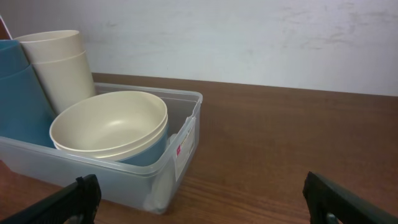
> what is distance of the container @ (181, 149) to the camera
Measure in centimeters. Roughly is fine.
27 centimeters.
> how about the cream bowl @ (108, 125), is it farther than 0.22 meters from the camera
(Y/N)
Y.
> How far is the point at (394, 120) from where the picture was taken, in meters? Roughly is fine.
0.42 meters.
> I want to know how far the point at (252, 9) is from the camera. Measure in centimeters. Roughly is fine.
52 centimeters.
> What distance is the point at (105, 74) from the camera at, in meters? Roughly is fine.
0.77 meters.
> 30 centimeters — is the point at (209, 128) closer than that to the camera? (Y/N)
N.
